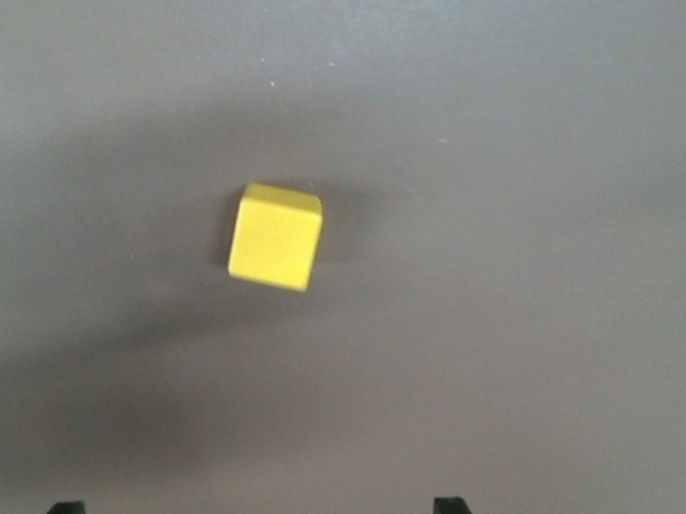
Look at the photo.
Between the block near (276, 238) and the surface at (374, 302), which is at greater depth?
surface at (374, 302)
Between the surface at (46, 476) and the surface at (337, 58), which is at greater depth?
surface at (46, 476)
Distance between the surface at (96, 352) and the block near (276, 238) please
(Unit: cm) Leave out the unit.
18.0
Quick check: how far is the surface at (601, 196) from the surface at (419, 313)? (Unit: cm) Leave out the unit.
14.7
